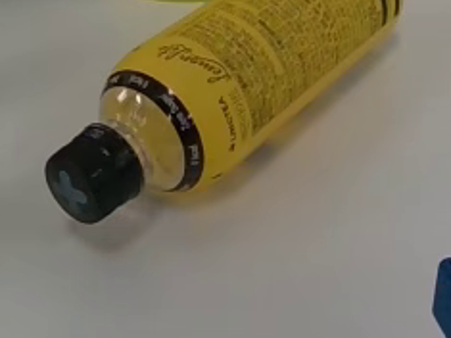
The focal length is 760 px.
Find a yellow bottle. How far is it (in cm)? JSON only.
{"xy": [200, 96], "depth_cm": 28.2}
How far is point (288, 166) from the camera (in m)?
0.325
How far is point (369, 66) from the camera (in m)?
0.390
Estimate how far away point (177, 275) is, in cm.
27.5
